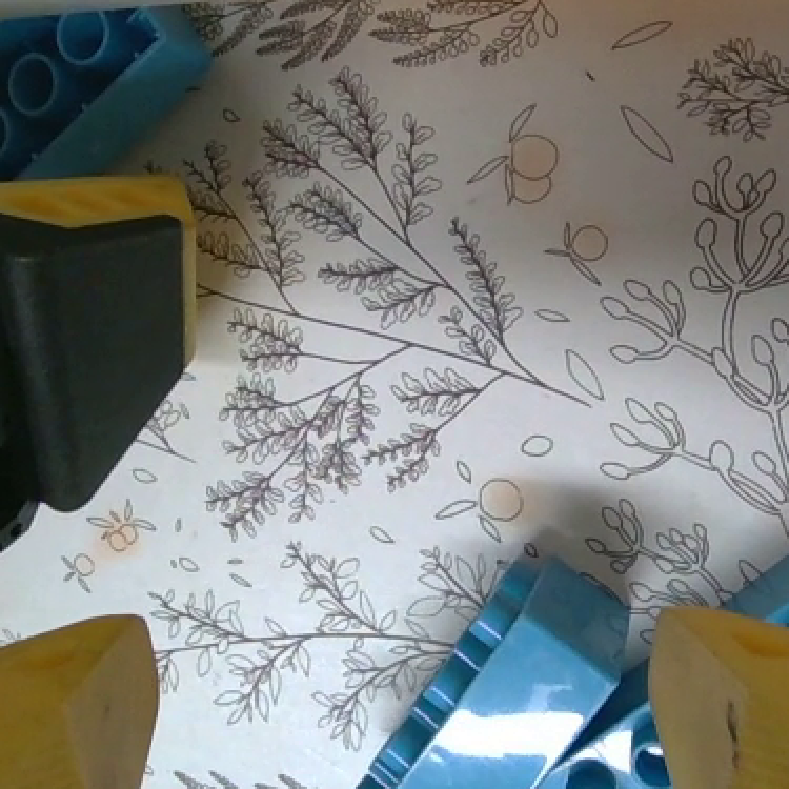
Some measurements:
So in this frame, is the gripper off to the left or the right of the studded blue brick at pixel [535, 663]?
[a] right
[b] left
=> b
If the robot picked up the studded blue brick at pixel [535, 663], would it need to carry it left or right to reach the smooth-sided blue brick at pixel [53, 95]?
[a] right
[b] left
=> b
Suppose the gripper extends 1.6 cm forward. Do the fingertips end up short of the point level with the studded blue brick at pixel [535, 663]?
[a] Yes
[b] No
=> a
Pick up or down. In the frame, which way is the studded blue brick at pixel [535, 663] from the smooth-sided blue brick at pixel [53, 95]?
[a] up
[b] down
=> b
